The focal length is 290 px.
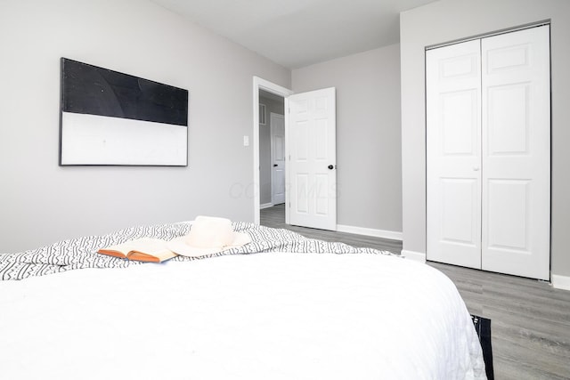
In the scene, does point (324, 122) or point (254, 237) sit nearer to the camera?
point (254, 237)

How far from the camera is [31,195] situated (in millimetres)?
2004

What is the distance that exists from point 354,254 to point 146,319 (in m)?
0.72

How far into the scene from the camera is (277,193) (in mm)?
7137

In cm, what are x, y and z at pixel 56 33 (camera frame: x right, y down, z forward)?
(-163, -112, 209)

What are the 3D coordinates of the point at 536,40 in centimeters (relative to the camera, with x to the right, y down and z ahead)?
(206, -122, 239)

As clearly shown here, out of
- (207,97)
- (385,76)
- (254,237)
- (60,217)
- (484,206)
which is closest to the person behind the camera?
(254,237)

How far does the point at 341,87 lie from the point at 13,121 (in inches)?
143

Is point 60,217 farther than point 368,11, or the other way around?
point 368,11

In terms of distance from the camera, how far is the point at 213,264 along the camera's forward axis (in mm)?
962

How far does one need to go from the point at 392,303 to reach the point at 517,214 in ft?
8.23

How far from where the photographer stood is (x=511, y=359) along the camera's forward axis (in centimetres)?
143

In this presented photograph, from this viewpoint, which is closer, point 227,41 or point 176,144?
point 176,144

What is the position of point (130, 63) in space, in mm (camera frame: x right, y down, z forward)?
(-1339, -1096, 2535)

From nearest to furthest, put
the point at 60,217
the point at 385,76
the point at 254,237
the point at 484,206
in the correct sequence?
the point at 254,237
the point at 60,217
the point at 484,206
the point at 385,76

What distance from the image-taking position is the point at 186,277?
0.85 metres

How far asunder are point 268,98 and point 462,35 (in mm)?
4567

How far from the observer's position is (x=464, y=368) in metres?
0.89

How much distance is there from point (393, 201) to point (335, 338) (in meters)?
3.61

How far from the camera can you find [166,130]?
2.79 m

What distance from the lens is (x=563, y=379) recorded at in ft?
4.18

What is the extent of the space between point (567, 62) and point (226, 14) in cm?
297

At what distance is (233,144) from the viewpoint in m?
3.60
